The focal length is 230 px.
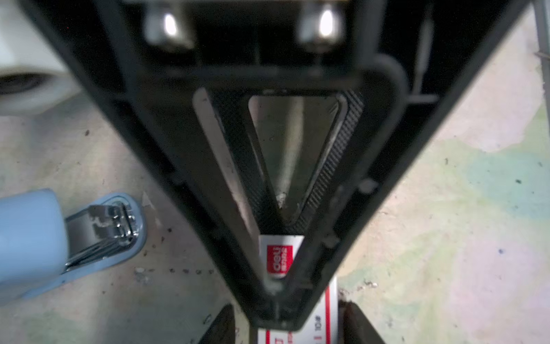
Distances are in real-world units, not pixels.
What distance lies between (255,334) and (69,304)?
0.282 ft

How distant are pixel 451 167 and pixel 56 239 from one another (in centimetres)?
14.9

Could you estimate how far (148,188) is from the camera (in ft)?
0.37

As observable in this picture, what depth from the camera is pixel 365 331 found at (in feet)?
0.23

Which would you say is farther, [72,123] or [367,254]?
[72,123]

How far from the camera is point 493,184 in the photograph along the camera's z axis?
97 mm

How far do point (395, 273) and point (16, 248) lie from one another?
5.03 inches

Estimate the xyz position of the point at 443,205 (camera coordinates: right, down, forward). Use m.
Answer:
(0.074, 0.014, 0.098)

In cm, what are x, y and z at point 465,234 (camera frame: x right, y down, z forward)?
(8.2, 2.5, 9.5)

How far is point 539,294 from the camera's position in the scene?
0.289 ft

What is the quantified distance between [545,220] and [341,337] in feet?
0.32

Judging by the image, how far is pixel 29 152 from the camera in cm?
12.2

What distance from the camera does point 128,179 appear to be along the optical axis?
11.4 centimetres

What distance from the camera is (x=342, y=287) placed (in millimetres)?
96

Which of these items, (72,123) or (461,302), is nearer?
(461,302)

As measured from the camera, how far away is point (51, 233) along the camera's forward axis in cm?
7.3

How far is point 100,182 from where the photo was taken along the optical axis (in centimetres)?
11.5

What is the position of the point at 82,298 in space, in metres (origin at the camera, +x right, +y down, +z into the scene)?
(-0.086, 0.053, 0.107)

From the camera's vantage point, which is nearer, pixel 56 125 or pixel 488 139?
pixel 488 139

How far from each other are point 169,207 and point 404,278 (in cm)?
10.8

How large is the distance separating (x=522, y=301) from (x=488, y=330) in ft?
0.06
